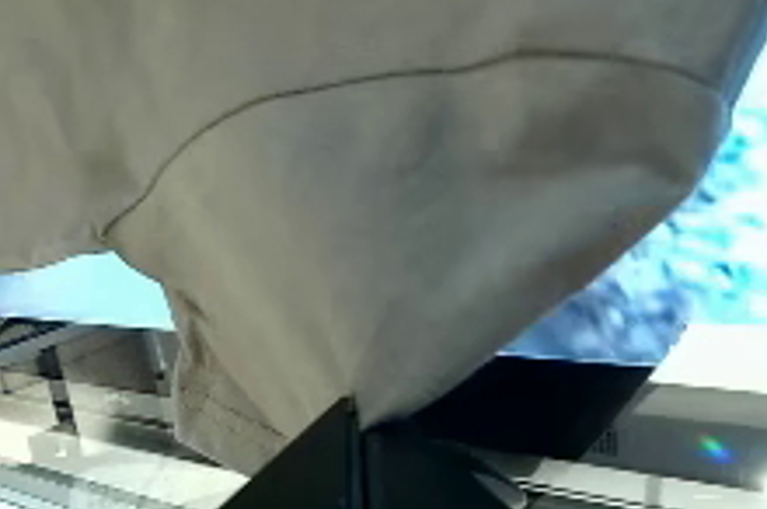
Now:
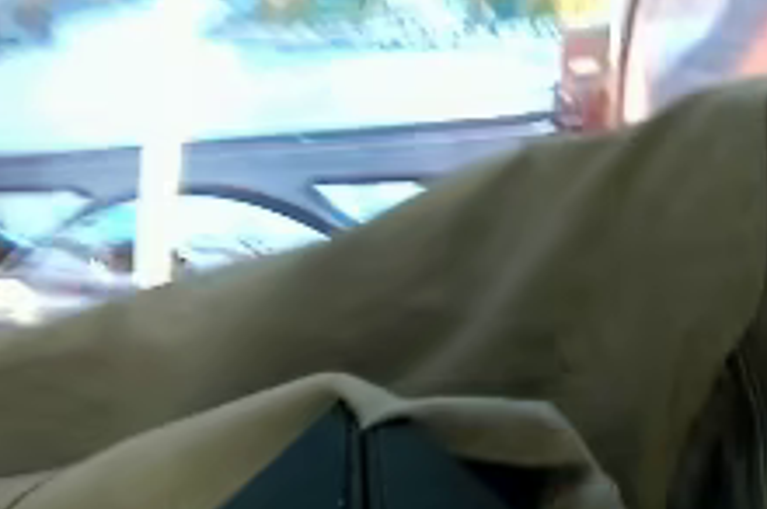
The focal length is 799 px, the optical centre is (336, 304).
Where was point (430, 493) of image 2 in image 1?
on the gripper
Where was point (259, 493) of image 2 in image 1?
on the gripper
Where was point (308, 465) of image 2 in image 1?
on the gripper
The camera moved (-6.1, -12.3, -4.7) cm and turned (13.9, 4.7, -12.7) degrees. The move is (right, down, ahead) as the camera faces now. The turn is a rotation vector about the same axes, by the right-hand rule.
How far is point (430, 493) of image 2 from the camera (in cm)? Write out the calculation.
Same point in image 1: it moves with the camera, so can't triangulate
Estimated depth ≈ 11.8 cm
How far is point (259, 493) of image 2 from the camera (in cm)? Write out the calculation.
Same point in image 1: it moves with the camera, so can't triangulate
Estimated depth ≈ 11.7 cm
